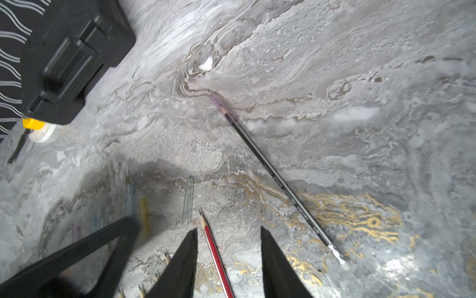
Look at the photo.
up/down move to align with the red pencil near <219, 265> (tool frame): down: 10cm
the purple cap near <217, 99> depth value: 21cm
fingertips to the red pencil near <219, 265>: 11cm
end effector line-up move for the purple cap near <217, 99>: left: 2cm, then up: 4cm
